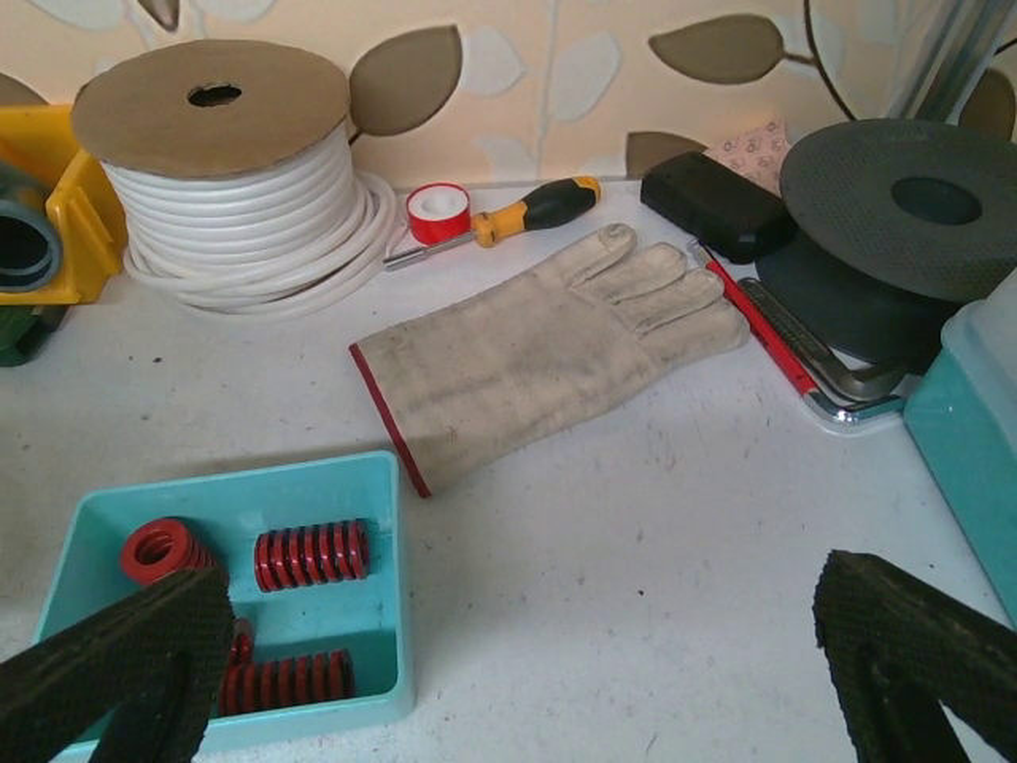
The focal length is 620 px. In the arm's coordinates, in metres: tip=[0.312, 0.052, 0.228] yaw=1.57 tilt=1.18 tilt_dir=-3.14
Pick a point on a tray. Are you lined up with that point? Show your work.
Tray: pixel (239, 484)
Where the gripper would land if lowered straight down: below the picture
Gap right in the picture: about -0.128 m
Gap up in the picture: about 0.109 m
Picture right, in the arm's axes = (cos(yaw), sin(yaw)) = (cos(1.57), sin(1.57)) = (0.001, 1.000)
Picture up, in the arm's axes = (-sin(yaw), cos(yaw)) = (-1.000, 0.001)
Move = gap right * picture right + gap up * picture up = -0.128 * (0.001, 1.000) + 0.109 * (-1.000, 0.001) = (-0.109, -0.128) m
Goal = tip + move = (0.312, 0.052) + (-0.109, -0.128) = (0.203, -0.076) m
Distance to move = sqrt((-0.109)^2 + (-0.128)^2) = 0.168 m
Lined up (within 0.02 m)? 0.168 >= 0.02, so no
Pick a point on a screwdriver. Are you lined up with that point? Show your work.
Screwdriver: pixel (517, 210)
Where the gripper would land if lowered straight down: below the picture
Gap right in the picture: about 0.000 m
Gap up in the picture: about 0.371 m
Picture right, in the arm's axes = (cos(yaw), sin(yaw)) = (cos(1.57), sin(1.57)) = (0.001, 1.000)
Picture up, in the arm's axes = (-sin(yaw), cos(yaw)) = (-1.000, 0.001)
Move = gap right * picture right + gap up * picture up = 0.000 * (0.001, 1.000) + 0.371 * (-1.000, 0.001) = (-0.371, 0.000) m
Goal = tip + move = (0.312, 0.052) + (-0.371, 0.000) = (-0.059, 0.052) m
Distance to move = sqrt((-0.371)^2 + 0.000^2) = 0.371 m
Lined up (within 0.02 m)? 0.371 >= 0.02, so no
